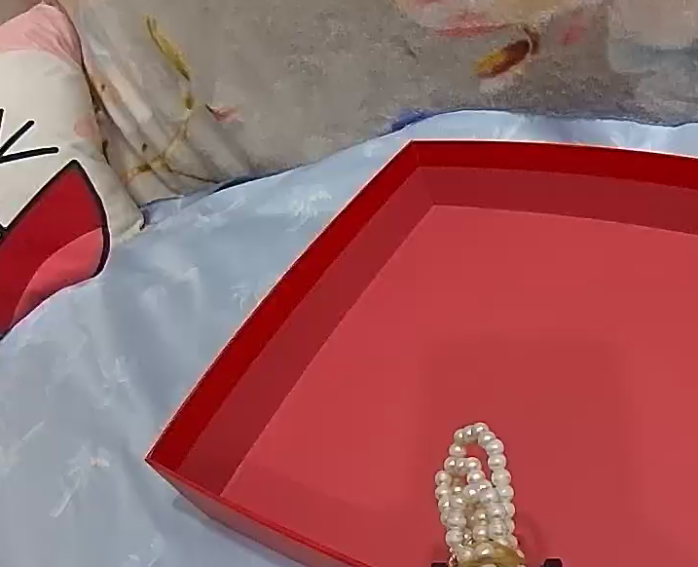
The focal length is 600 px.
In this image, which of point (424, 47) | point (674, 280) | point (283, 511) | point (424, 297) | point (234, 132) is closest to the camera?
point (283, 511)

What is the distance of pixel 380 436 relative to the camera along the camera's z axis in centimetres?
26.2

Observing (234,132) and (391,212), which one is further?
(234,132)

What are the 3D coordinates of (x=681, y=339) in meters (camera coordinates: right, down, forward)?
(0.149, 0.020, 0.242)

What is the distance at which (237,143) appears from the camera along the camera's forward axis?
1.782 ft

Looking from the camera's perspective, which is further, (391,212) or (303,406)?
(391,212)

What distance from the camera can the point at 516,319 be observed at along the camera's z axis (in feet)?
0.945

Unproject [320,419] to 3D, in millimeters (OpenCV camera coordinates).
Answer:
(-14, 64, 284)

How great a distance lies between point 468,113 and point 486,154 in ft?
0.299

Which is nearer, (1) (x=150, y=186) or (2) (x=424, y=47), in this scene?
(2) (x=424, y=47)

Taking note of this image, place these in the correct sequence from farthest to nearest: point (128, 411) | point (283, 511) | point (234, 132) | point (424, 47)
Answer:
1. point (234, 132)
2. point (424, 47)
3. point (128, 411)
4. point (283, 511)

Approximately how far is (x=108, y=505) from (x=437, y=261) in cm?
22.7

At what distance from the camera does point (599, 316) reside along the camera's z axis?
271 mm

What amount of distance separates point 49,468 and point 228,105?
1.066 ft

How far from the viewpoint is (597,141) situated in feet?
1.150

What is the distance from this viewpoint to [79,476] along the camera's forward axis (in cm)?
32.1

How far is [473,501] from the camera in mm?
127

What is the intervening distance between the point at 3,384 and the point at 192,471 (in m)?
0.294

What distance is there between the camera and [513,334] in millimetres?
281

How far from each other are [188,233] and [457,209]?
0.779ft

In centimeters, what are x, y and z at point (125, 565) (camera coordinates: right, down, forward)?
(-11.5, 12.5, 25.5)

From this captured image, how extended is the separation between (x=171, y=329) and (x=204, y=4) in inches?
10.27

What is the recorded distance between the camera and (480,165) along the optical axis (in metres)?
0.349
